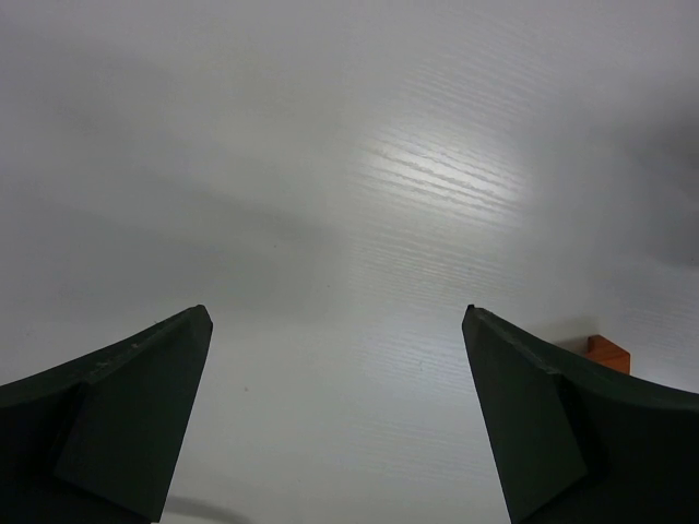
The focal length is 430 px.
<question>Which is at less depth: the spot at pixel <251, 468> or the spot at pixel <185, 251>? Tell me briefly.</question>
<answer>The spot at pixel <185, 251> sits closer.</answer>
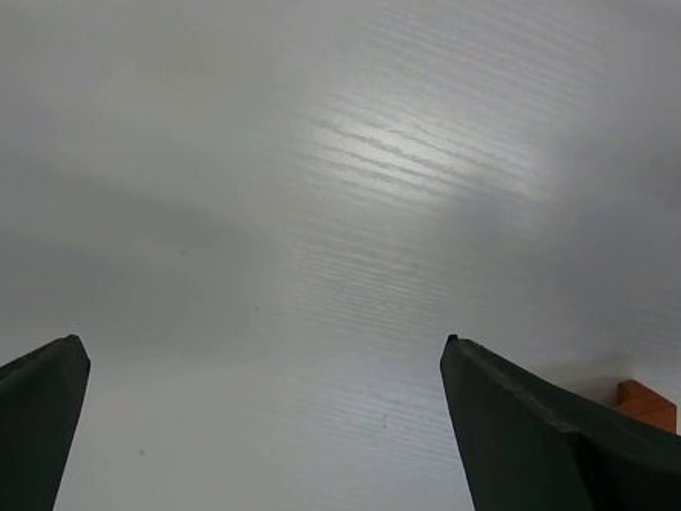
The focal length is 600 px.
<question>Which is at less depth: the spot at pixel <680, 215> or the spot at pixel <328, 137>? Tell me briefly.</question>
<answer>The spot at pixel <328, 137> sits closer.</answer>
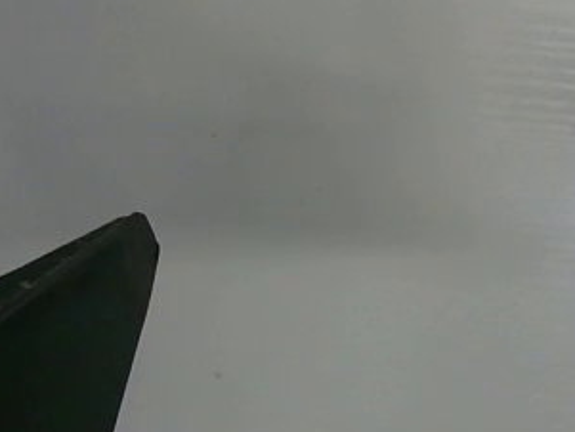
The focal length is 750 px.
<question>Which is at less depth: the spot at pixel <222, 375> or the spot at pixel <489, 102>? Tell me briefly.</question>
<answer>The spot at pixel <489, 102> sits closer.</answer>
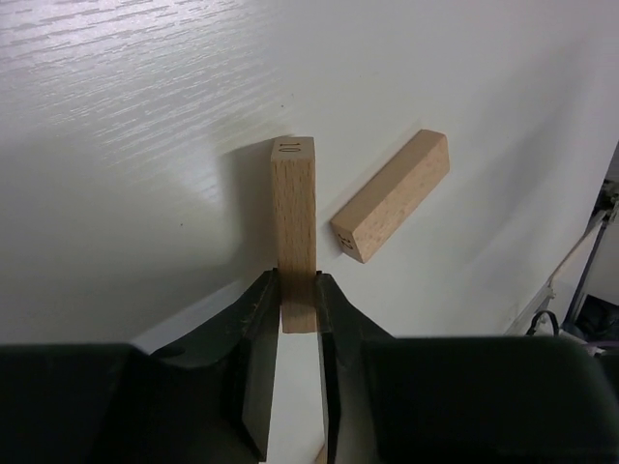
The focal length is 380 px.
<question>Which is at less depth: the spot at pixel <261, 226> or the spot at pixel <14, 124>? Tell me briefly.</question>
<answer>The spot at pixel <14, 124> sits closer.</answer>
